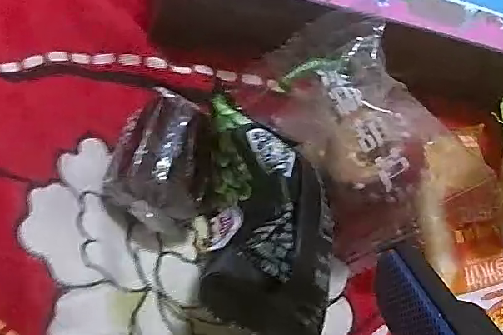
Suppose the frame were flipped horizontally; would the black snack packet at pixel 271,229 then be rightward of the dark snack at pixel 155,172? no
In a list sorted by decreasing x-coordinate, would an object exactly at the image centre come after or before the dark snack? before
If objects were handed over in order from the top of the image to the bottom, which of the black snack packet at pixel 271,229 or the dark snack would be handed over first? the dark snack
